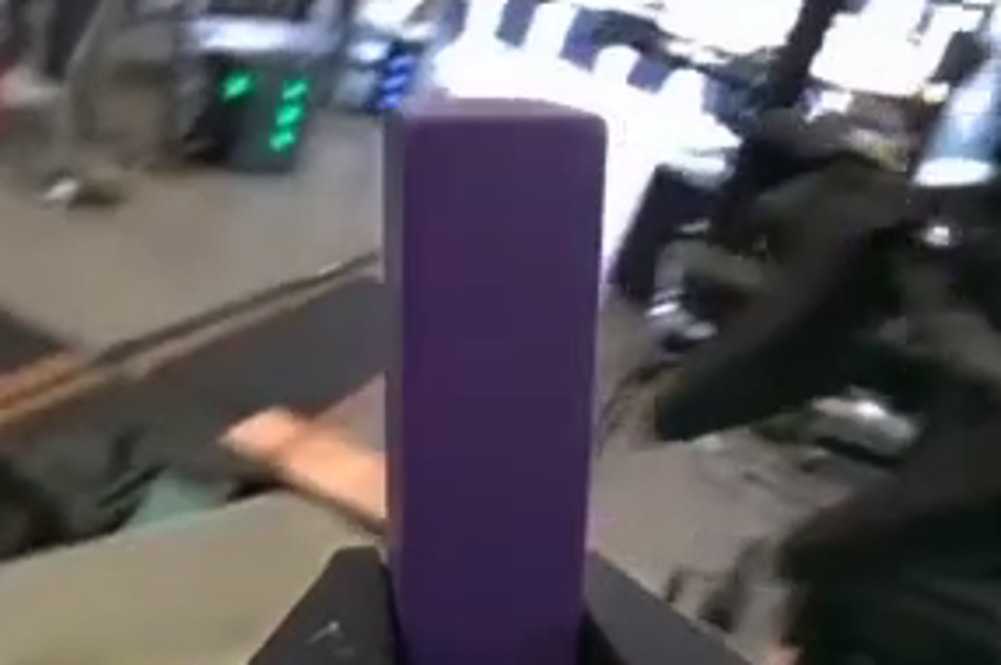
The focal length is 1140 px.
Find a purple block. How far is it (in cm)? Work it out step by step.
Position in the image: (491, 162)
Edge pixels: (390, 549), (582, 549)
Size in pixels = 582 - 390 = 192 px
Physical size ≈ 1.5 cm
Depth = focal length * physical size / size in pixels = 1140 * 1.5 / 192 = 8.9 cm
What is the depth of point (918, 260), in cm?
28.6
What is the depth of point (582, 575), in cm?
8.9
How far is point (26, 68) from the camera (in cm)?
402.6
